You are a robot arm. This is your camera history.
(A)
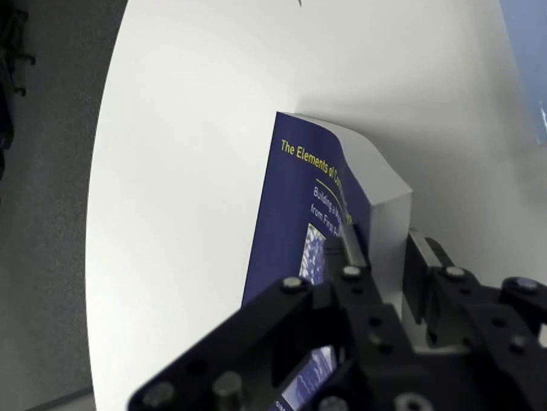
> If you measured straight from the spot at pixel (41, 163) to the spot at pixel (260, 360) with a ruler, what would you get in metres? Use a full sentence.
The estimated distance from the spot at pixel (260, 360) to the spot at pixel (41, 163) is 3.378 metres.
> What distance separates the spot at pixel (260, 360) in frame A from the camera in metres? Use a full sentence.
The camera's distance to the spot at pixel (260, 360) in frame A comes out to 0.100 metres.
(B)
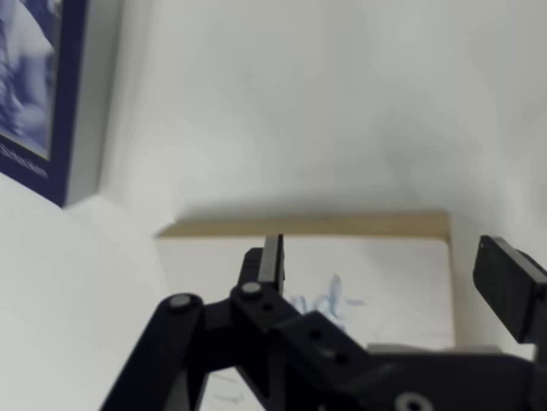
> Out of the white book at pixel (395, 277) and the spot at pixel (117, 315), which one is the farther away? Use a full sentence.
For the white book at pixel (395, 277) versus the spot at pixel (117, 315), the deeper object is the spot at pixel (117, 315).
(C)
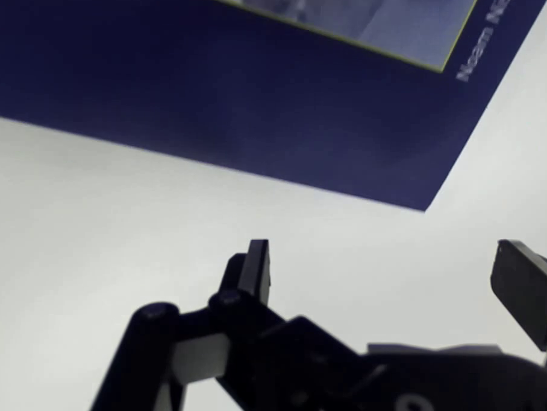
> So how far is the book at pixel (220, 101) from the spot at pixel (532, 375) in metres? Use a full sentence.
Measured point to point, the book at pixel (220, 101) and the spot at pixel (532, 375) are 0.138 metres apart.
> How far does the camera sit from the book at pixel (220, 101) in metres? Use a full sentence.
The book at pixel (220, 101) is at a depth of 0.169 metres.
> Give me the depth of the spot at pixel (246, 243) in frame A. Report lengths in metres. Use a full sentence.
From the lens, the spot at pixel (246, 243) in frame A is about 0.373 metres away.
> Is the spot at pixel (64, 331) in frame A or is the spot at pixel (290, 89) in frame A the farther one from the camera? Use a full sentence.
Measured from the camera, the farther of the spot at pixel (64, 331) in frame A and the spot at pixel (290, 89) in frame A is the spot at pixel (64, 331) in frame A.
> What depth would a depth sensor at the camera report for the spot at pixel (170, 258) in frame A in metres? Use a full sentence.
Measured from the camera, the spot at pixel (170, 258) in frame A is 0.467 metres away.
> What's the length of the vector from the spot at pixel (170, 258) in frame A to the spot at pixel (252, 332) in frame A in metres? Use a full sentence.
The actual distance between the spot at pixel (170, 258) in frame A and the spot at pixel (252, 332) in frame A is close to 0.384 metres.
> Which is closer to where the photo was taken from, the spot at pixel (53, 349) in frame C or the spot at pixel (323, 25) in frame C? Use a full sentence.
Depth-wise, of the spot at pixel (53, 349) in frame C and the spot at pixel (323, 25) in frame C, the nearer is the spot at pixel (323, 25) in frame C.
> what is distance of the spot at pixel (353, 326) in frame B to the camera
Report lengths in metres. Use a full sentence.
The camera sees the spot at pixel (353, 326) in frame B at a depth of 0.203 metres.
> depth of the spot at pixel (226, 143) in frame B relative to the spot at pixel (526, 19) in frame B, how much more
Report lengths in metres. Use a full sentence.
Behind the spot at pixel (526, 19) in frame B, at a greater camera distance, sits the spot at pixel (226, 143) in frame B, by 0.066 metres.
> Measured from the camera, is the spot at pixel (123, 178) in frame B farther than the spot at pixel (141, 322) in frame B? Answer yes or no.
No
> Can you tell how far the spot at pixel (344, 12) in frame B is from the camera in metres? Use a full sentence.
The depth of the spot at pixel (344, 12) in frame B is 0.165 metres.
